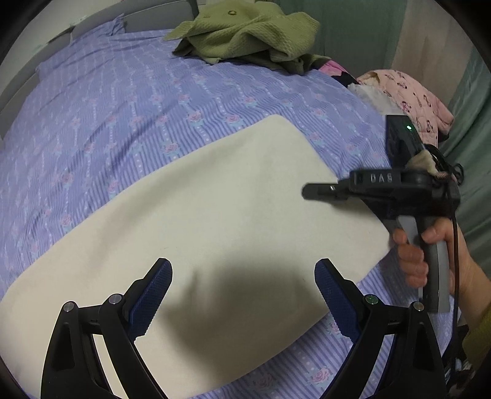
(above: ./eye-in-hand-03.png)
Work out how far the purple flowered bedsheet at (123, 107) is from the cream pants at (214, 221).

12.7 inches

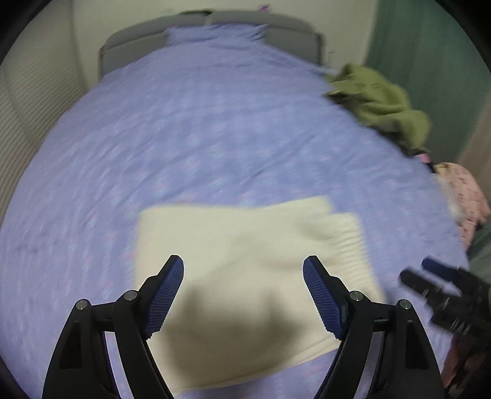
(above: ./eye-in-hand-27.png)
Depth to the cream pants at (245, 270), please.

8.4 inches

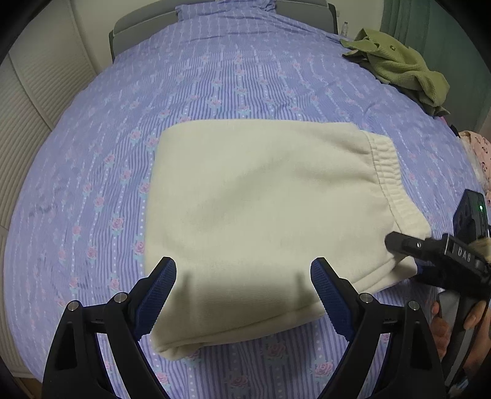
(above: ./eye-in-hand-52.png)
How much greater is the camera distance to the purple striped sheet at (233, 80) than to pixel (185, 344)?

8.9 inches

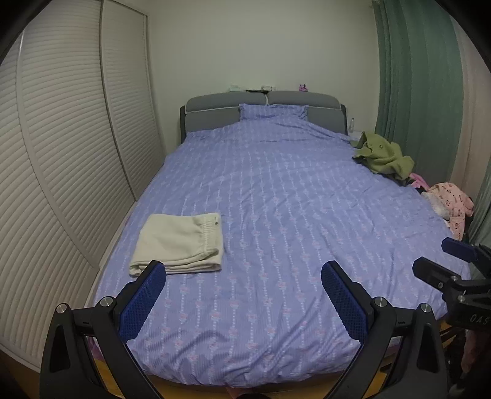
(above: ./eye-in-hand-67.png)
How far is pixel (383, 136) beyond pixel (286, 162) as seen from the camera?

27.5 inches

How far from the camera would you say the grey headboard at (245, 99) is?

70.1 inches

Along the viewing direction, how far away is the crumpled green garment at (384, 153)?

40.1 inches

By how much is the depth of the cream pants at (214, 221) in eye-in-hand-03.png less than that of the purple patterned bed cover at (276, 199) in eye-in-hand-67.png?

24.2 inches

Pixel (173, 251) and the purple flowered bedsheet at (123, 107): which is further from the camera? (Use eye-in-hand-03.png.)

the purple flowered bedsheet at (123, 107)

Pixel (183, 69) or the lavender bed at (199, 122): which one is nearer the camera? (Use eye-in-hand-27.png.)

the lavender bed at (199, 122)

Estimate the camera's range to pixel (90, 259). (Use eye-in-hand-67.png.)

38.9 inches

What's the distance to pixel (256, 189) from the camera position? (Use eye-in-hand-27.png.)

13.1 inches

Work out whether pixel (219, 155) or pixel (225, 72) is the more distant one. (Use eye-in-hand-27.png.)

pixel (225, 72)

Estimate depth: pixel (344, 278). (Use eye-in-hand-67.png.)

3.4 inches

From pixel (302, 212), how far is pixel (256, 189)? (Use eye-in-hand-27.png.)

4.0 inches

